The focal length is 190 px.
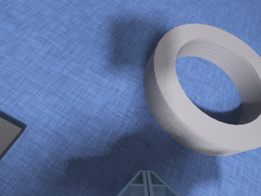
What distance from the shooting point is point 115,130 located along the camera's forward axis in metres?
0.130

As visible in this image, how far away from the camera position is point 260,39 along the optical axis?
0.221 metres

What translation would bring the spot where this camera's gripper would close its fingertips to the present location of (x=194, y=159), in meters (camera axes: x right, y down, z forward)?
(0.036, -0.004, 0.017)

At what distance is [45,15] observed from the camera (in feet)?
0.522

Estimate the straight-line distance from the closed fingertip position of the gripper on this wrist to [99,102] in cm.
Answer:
5.7

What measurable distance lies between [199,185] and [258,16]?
0.231 metres

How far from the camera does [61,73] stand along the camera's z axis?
0.139 m

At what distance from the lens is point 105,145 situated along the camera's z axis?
4.90 inches

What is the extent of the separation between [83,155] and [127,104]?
0.047m

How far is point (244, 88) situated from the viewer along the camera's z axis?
169mm

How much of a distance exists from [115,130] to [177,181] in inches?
2.09

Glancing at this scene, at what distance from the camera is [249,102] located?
16.0cm

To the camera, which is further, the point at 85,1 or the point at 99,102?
the point at 85,1

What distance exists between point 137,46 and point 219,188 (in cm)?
12.8

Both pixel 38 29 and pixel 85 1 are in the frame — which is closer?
pixel 38 29

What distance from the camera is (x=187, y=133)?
0.404 ft

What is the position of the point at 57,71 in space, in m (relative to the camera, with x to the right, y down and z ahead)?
(-0.054, -0.020, 0.139)

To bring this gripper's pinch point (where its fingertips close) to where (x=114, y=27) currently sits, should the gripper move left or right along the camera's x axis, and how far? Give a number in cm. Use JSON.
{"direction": "left", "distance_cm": 2.4}

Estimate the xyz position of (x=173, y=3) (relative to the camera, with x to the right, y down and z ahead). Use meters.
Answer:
(0.048, -0.105, 0.211)

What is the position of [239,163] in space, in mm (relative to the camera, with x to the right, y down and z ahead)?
(83, 49, 143)

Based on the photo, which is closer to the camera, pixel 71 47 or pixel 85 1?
pixel 71 47

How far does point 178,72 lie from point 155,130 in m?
0.060

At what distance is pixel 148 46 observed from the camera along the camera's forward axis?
172 millimetres

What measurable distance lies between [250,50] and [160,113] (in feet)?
0.347
